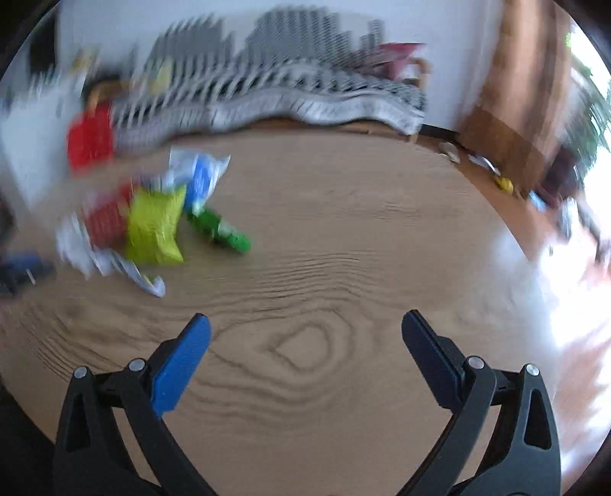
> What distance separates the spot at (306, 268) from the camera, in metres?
0.213 metres
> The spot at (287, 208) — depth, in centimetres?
26.6 centimetres
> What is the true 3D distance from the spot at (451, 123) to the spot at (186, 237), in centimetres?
223.6 centimetres
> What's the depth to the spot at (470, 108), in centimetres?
138.3 centimetres
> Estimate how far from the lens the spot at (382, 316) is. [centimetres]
18.2 centimetres
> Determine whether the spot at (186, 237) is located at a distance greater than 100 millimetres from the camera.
yes
